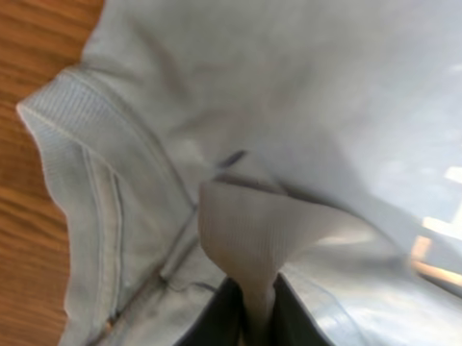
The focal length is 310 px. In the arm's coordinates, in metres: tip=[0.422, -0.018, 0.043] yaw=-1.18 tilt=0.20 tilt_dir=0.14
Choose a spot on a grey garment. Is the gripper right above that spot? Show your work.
Grey garment: pixel (346, 86)
Where the gripper would land: (254, 284)
Offset right in the picture: about 0.038 m
Offset up in the picture: about 0.058 m
Picture right, in the arm's axes = (cos(yaw), sin(yaw)) = (cos(-1.18), sin(-1.18)) = (0.381, -0.925)
Picture up, in the arm's axes = (-sin(yaw), cos(yaw)) = (0.925, 0.381)
Move = offset right * picture right + offset up * picture up = 0.038 * (0.381, -0.925) + 0.058 * (0.925, 0.381) = (0.068, -0.013) m
New position = tip + move = (0.422, -0.018) + (0.068, -0.013) = (0.490, -0.031) m
Length of the move = sqrt(0.068^2 + (-0.013)^2) = 0.069 m
Lined up (within 0.02 m)? 0.069 >= 0.02, so no
